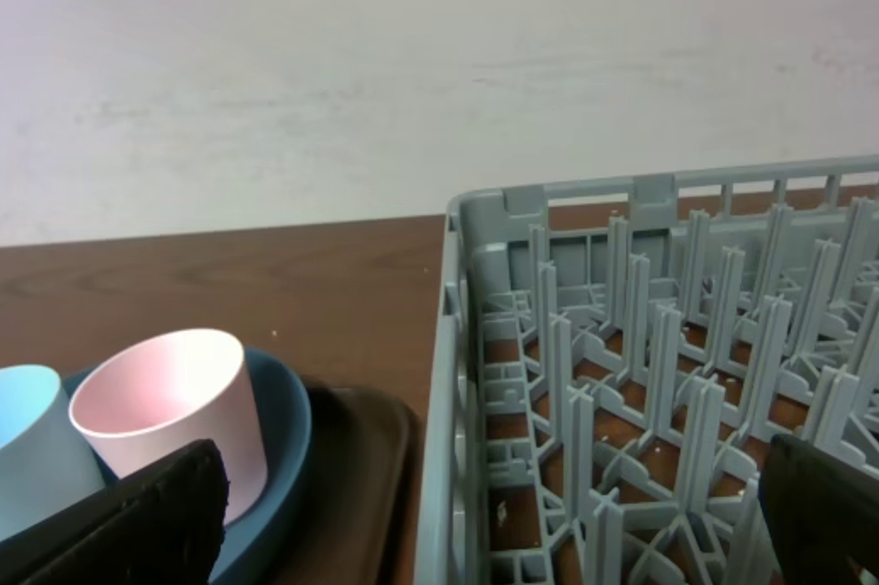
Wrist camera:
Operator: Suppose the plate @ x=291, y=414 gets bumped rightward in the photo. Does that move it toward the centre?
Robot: Yes
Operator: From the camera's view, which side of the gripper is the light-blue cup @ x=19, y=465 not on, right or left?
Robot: Right
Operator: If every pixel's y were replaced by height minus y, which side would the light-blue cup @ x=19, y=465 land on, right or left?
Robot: Left
